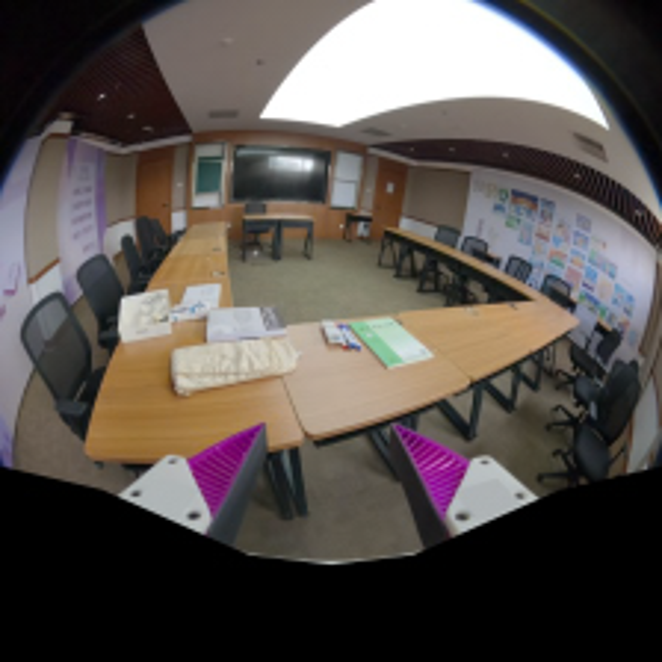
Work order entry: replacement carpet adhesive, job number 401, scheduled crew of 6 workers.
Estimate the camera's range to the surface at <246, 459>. ~0.11m.
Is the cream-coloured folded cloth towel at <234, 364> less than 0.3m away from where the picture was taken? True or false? False.
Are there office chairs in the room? Yes, there are office chairs in the room.
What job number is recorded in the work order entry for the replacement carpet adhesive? The recorded job number is 401.
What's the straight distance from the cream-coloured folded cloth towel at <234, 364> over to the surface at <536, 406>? ~2.54m.
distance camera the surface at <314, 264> ~4.28m.
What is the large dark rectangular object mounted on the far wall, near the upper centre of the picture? It is a large display screen.
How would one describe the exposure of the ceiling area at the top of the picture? Strongly overexposed
